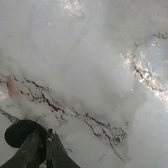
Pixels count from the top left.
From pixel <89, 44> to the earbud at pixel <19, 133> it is 6 centimetres.
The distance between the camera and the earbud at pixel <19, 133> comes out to 15 centimetres.
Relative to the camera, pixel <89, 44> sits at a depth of 15 centimetres.
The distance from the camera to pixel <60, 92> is 15 centimetres.
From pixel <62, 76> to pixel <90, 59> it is 2 centimetres.
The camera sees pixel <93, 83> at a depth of 16 centimetres.
